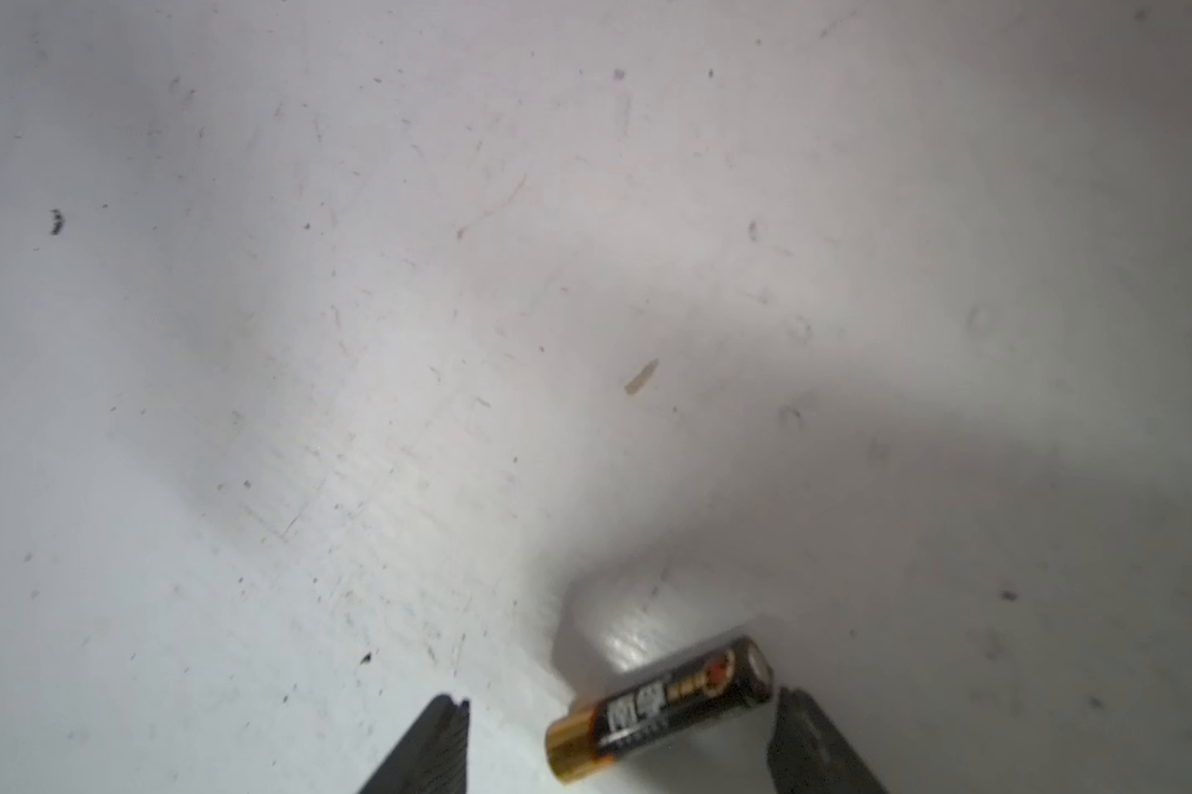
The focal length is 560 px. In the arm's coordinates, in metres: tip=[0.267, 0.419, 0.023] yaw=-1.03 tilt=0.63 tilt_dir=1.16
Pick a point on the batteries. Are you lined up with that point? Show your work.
Batteries: pixel (660, 710)
Going straight down, the gripper lands at: (632, 699)
Gap right in the picture ~ 0.006 m
Gap up in the picture ~ 0.000 m
Picture right, in the arm's axes = (cos(yaw), sin(yaw)) = (cos(-1.03), sin(-1.03)) = (0.515, -0.857)
Picture up, in the arm's axes = (-sin(yaw), cos(yaw)) = (0.857, 0.515)
Move = gap right * picture right + gap up * picture up = 0.006 * (0.515, -0.857) + 0.000 * (0.857, 0.515) = (0.003, -0.005) m
New position = tip + move = (0.267, 0.419) + (0.003, -0.005) = (0.270, 0.414) m
Length of the move = sqrt(0.003**2 + (-0.005)**2) = 0.006 m
Lined up (within 0.02 m)? 0.006 < 0.02, so yes
